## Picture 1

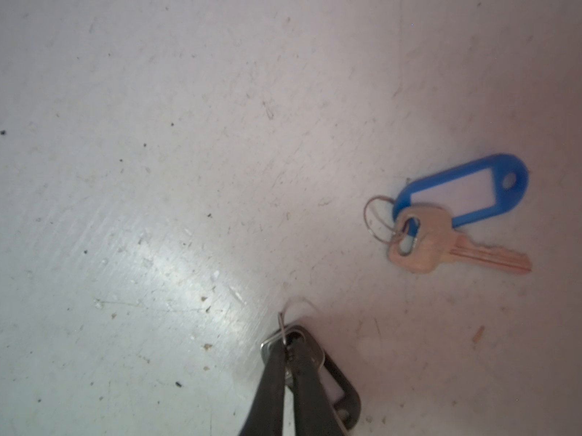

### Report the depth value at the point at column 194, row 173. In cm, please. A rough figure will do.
11 centimeters

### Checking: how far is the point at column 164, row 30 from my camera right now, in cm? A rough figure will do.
10 centimeters

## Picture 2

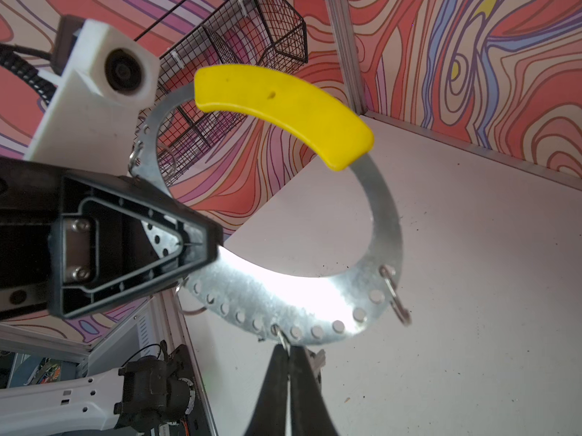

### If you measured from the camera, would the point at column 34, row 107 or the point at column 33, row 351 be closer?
the point at column 34, row 107

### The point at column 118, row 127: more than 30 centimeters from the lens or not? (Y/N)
N

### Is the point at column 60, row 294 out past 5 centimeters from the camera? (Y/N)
Y

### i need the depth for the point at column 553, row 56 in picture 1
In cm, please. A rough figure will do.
9 centimeters

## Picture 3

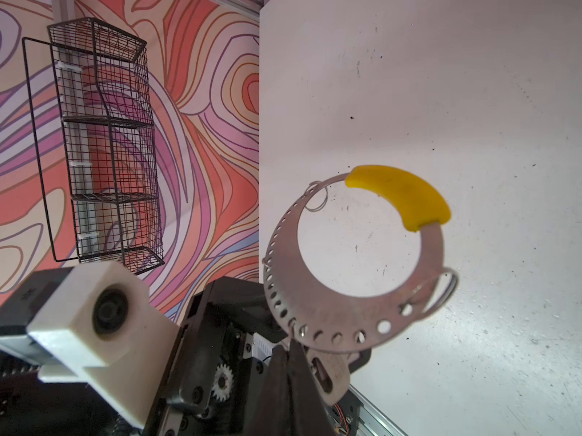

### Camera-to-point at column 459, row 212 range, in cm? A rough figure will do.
29 centimeters

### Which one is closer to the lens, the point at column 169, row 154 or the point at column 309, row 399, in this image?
the point at column 309, row 399

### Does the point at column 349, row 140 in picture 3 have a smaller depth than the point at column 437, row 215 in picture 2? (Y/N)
Y

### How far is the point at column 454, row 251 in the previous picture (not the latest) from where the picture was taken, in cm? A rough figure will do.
43 centimeters

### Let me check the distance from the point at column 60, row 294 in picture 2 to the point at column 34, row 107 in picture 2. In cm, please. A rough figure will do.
47 centimeters

